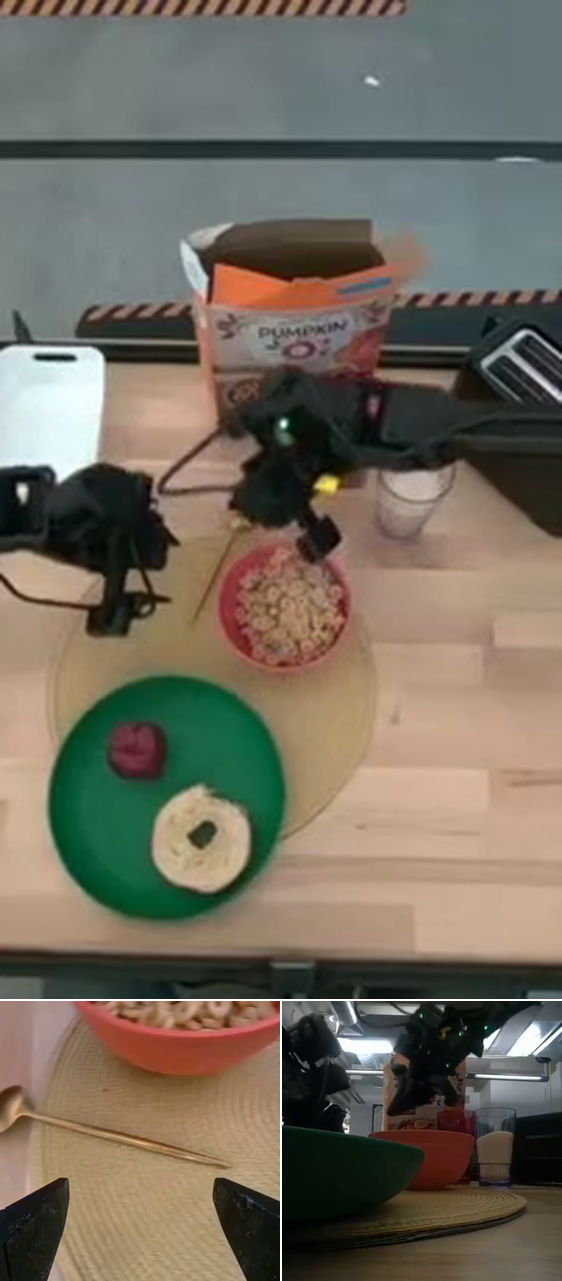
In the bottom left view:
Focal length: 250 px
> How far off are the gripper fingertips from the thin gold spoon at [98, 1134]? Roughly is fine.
It measures 3 in.
